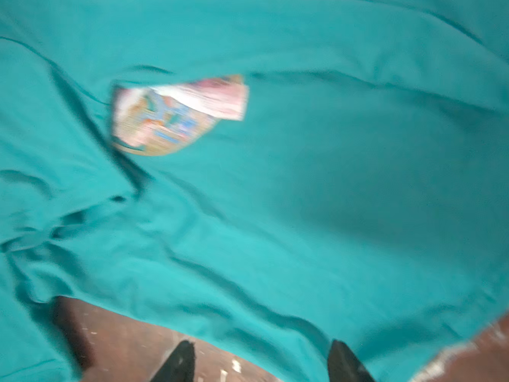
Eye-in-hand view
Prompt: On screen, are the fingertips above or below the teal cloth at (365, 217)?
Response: below

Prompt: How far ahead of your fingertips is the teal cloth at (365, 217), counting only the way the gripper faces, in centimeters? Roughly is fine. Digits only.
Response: 9

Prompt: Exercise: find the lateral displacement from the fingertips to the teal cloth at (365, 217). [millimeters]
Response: right by 74

